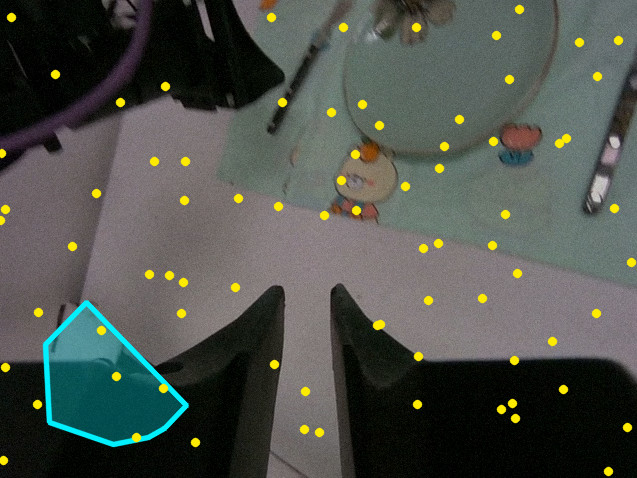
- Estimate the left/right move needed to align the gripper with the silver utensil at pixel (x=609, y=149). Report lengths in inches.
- 9.1 inches right
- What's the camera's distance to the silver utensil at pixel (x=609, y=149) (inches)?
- ~11.9 inches
